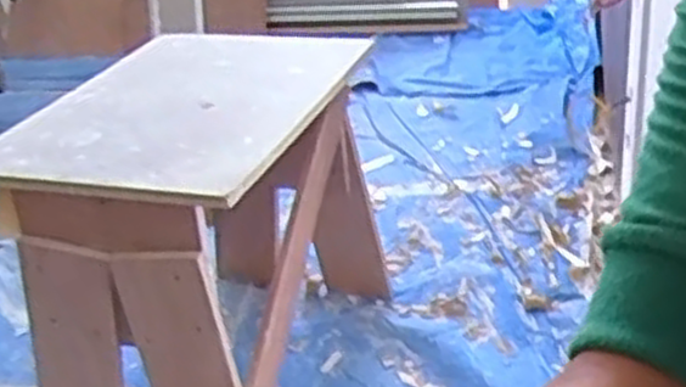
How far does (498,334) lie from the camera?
1673 mm

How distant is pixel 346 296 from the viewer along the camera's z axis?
1.841m

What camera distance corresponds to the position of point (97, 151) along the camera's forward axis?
1.300m

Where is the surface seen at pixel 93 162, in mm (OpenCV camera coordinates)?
(-327, -40, 1280)

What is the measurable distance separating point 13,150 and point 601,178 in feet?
4.261

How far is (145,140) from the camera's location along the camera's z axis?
134.9 centimetres

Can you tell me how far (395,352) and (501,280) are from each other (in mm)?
279

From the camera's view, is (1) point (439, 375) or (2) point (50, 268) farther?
(1) point (439, 375)

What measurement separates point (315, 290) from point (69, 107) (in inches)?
25.13

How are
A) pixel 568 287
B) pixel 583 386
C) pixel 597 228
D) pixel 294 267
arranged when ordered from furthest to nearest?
pixel 597 228
pixel 568 287
pixel 294 267
pixel 583 386

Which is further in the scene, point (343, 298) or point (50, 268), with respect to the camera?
point (343, 298)

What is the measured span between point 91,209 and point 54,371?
29.6cm

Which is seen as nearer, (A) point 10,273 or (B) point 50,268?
(B) point 50,268

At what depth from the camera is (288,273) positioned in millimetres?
1428

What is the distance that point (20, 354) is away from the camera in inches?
70.67

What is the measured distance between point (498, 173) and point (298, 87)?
886 mm

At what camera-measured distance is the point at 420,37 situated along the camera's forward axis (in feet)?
9.601

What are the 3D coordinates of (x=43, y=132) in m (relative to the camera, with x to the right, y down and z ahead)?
(-0.406, -0.083, 1.333)

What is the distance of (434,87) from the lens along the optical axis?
105.89 inches

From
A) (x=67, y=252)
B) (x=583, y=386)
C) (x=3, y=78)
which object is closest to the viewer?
(x=583, y=386)

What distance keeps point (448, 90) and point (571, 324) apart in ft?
3.681

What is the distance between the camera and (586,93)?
2.406 metres

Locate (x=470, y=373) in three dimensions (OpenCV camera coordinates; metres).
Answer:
(0.213, 0.302, 1.578)
